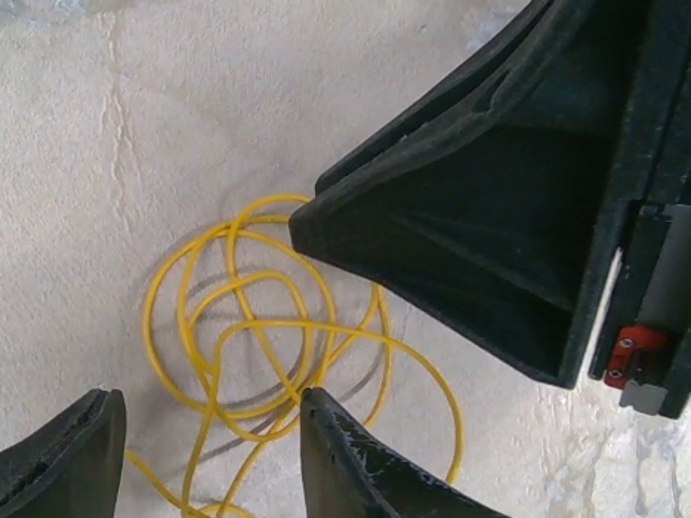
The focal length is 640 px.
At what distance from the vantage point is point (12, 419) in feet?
0.507

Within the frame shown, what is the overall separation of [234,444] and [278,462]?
0.016 meters

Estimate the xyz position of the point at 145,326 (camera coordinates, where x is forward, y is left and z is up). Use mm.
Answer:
(172, 56, -19)

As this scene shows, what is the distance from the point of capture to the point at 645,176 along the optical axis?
0.106 m

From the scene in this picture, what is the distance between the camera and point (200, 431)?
0.586 ft

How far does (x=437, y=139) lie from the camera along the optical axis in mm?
128

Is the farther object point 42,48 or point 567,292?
point 42,48

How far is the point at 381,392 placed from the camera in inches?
8.24

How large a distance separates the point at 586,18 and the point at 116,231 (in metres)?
0.126

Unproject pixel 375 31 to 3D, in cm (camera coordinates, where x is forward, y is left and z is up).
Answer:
(22.1, -0.9, 7.5)

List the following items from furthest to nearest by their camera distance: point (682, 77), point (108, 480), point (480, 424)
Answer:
1. point (480, 424)
2. point (108, 480)
3. point (682, 77)

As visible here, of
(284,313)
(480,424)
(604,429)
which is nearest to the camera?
(284,313)

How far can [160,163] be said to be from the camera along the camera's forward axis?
0.593 ft

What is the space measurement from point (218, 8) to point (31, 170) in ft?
0.249

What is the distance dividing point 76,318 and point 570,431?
0.596 ft

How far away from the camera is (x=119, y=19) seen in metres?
0.179

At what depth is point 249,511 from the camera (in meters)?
0.184

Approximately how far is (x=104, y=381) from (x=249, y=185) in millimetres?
72

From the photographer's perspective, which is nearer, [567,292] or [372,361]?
[567,292]

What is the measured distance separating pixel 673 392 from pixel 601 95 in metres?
0.057

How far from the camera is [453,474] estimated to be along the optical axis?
0.220 metres

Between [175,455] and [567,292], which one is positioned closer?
[567,292]

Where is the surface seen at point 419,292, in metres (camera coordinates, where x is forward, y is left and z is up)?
(0.161, -0.017, -0.008)
